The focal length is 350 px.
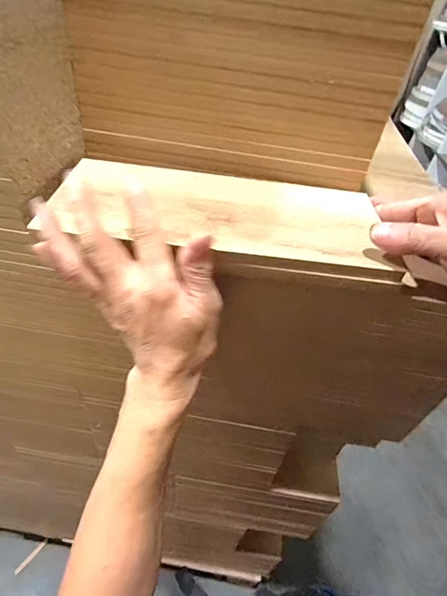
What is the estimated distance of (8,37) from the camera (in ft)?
0.818

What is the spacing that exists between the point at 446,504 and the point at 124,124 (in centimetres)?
201.9

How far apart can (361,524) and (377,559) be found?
0.127 m

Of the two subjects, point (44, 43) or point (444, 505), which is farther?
point (444, 505)

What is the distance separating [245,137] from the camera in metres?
0.363

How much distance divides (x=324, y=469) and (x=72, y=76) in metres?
0.723

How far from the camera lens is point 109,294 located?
0.860ft

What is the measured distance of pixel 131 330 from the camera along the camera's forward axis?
0.270 metres

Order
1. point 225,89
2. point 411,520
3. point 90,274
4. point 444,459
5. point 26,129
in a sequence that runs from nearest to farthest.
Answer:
point 90,274, point 26,129, point 225,89, point 411,520, point 444,459

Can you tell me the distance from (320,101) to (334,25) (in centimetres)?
5.6

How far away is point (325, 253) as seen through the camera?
11.38 inches

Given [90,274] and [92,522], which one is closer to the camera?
[90,274]

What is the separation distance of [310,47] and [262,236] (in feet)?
0.537

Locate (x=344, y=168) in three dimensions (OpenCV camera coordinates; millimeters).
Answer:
(124, -133, 365)

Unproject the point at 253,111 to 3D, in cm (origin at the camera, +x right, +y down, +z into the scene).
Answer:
(2.9, -18.1, 34.4)

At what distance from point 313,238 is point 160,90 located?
0.677 feet

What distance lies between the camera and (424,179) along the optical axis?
473 mm

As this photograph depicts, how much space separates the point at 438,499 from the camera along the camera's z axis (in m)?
1.623

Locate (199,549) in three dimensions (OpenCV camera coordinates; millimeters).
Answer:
(-86, 890, 1255)

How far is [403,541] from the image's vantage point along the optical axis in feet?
4.794

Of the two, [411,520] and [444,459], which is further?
[444,459]

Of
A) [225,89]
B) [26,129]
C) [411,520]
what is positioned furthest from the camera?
[411,520]

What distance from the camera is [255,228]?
0.307m
